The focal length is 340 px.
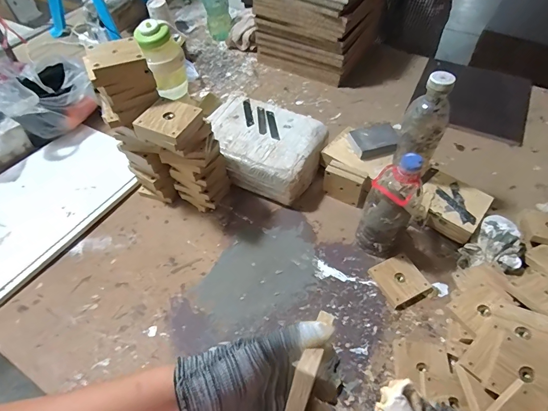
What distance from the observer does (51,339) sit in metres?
0.56

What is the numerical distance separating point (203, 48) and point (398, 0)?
663 mm

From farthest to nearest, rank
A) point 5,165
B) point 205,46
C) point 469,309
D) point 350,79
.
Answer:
point 205,46
point 350,79
point 5,165
point 469,309

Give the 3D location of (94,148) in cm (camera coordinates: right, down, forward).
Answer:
(-44.9, -14.1, 85.4)

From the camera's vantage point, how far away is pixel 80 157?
2.750 ft

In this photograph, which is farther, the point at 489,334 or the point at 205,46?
the point at 205,46

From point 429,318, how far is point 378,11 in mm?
843

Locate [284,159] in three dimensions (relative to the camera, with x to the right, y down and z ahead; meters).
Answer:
(0.023, -0.096, 0.714)

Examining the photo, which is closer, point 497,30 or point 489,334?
point 489,334

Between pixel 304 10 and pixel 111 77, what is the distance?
22.87 inches

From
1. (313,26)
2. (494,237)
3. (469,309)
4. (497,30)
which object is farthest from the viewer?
(497,30)

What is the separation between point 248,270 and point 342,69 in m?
0.64

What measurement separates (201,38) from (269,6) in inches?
13.96

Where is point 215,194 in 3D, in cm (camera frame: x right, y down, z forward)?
(-12.6, -2.4, 74.2)

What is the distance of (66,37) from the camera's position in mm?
1196

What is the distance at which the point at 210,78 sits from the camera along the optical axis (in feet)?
3.50

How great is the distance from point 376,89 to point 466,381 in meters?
0.79

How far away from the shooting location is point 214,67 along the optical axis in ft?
3.62

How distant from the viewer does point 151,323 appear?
587 mm

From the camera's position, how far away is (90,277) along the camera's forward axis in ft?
2.11

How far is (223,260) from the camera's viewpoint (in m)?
0.68

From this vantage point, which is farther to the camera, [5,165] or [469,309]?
[5,165]

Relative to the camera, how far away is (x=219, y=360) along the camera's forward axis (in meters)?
0.29
